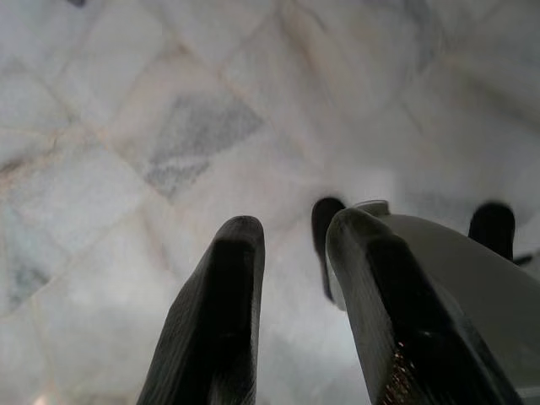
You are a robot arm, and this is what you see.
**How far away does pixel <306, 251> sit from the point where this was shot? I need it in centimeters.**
66.7 centimetres

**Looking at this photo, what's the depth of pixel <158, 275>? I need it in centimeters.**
70.5 centimetres

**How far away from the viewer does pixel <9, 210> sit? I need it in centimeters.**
74.3 centimetres

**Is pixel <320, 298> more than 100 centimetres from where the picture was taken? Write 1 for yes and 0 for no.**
0

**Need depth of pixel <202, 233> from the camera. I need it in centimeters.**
68.9 centimetres

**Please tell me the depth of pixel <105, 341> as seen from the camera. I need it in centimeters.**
72.5 centimetres

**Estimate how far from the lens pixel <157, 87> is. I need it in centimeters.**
68.9 centimetres

